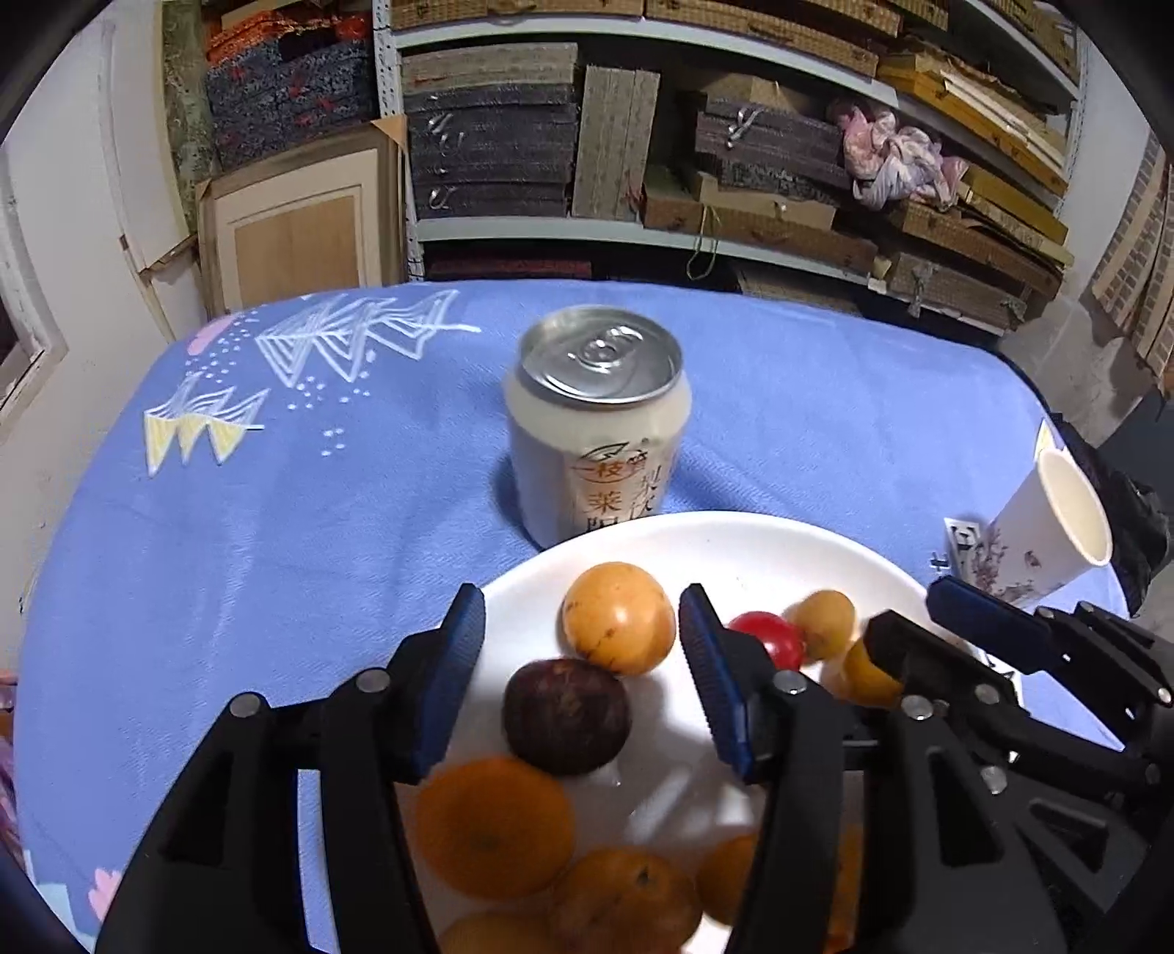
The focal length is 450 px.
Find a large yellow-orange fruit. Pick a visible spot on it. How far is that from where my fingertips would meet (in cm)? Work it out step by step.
Where the fingertips would meet: at (578, 601), depth ≈ 13.1 cm
Large yellow-orange fruit: at (617, 614), depth ≈ 13.5 cm
Forward = object depth - fingertip depth = 13.5 - 13.1 = 0.4 cm
Right of the fingertips ≈ 1.2 cm
Down from the fingertips ≈ 0.6 cm
Distance = sqrt(forward^2 + right^2 + down^2) = sqrt(0.4^2 + 1.2^2 + 0.6^2) = 1.4 cm
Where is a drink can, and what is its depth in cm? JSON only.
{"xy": [596, 389], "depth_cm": 13.4}
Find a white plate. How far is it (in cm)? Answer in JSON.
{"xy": [666, 796], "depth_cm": 12.9}
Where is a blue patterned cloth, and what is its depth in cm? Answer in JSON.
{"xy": [323, 442], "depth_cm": 22.5}
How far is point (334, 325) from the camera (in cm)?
28.7
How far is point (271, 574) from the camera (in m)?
0.177
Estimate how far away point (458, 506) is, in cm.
20.5
